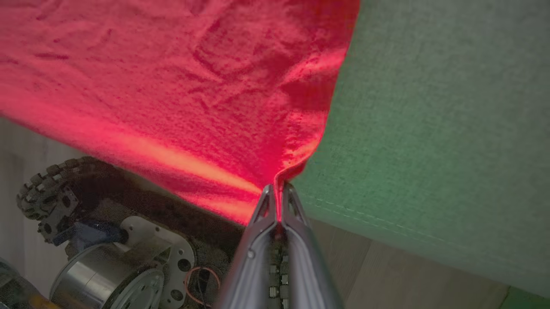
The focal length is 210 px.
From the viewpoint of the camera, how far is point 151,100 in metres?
0.150

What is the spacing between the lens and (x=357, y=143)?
127mm

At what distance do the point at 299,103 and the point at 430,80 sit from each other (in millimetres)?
69

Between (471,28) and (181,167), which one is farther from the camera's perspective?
(181,167)

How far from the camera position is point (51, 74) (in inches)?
6.51

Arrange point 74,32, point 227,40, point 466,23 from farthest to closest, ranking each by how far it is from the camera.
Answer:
point 74,32 > point 227,40 > point 466,23

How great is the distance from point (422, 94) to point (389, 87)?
0.054 ft

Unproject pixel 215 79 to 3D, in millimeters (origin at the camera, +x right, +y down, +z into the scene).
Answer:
(-40, -60, 137)

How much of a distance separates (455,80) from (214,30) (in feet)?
0.454

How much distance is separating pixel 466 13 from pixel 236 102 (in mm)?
128

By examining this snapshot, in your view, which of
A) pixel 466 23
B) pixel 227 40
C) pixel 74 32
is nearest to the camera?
pixel 466 23

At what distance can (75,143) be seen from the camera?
15.8 cm

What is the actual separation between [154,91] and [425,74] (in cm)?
16.9

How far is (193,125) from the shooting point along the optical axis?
14.6 centimetres

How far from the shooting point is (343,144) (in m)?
0.129

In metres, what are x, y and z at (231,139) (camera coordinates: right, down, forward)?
(-0.030, -0.022, 0.142)

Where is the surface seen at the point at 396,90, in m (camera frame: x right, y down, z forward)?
(0.065, -0.043, 0.112)

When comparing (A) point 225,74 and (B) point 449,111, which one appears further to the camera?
(A) point 225,74

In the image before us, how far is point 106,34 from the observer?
0.495ft

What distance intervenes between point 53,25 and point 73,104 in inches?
2.71

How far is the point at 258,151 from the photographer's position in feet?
0.452

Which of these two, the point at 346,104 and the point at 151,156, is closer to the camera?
the point at 346,104

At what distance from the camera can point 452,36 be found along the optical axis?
0.323 ft
